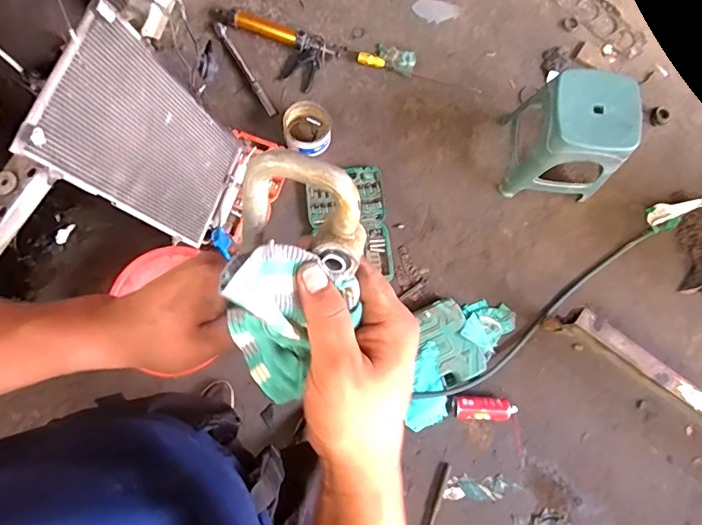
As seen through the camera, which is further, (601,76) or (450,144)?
(450,144)

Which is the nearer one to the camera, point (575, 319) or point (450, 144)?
point (575, 319)

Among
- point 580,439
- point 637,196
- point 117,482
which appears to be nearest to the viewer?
point 117,482

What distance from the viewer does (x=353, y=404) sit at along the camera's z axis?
0.876 feet

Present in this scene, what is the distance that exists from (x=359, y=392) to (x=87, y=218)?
59.09 inches

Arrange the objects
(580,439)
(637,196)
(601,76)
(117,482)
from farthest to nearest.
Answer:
(637,196) → (580,439) → (601,76) → (117,482)

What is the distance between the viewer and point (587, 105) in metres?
1.289

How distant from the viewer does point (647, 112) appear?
1.637 meters

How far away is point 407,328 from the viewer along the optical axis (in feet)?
0.953

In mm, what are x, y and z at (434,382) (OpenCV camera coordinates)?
(250, 361, 1402)

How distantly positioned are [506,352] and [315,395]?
4.291 ft

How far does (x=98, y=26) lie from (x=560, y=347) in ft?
4.864

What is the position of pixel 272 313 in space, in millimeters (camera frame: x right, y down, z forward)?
(-46, 30, 272)

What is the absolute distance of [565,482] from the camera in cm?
140.1

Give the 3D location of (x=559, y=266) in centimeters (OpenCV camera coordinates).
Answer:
(68.6, 1.3, 153.3)

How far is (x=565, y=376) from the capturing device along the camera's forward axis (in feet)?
4.769

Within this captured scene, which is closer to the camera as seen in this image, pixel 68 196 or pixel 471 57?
pixel 68 196

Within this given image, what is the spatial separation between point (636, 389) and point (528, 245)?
0.547m

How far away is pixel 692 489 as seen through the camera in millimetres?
1405

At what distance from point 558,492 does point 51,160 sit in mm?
1580

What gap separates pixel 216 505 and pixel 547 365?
1316mm

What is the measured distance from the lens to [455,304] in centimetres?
146.6

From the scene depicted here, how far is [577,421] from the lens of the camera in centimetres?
143.4
